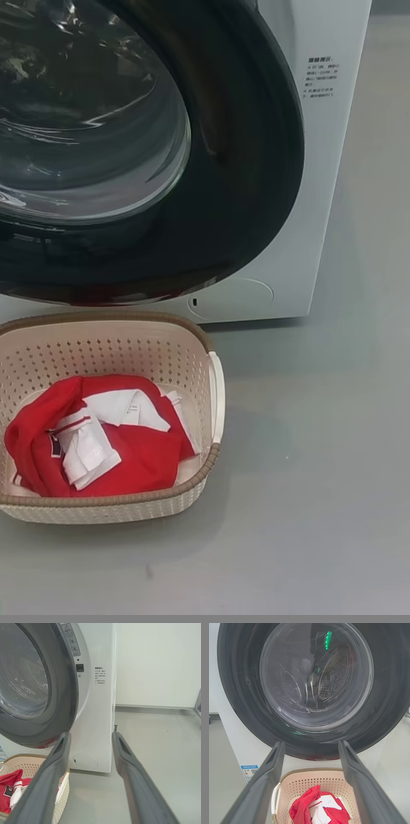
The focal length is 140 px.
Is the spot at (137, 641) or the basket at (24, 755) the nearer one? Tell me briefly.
The basket at (24, 755), it seems.
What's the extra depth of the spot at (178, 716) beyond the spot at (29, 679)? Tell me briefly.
About 62.4 cm.
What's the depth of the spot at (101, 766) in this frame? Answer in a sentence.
Its depth is about 58.6 cm.
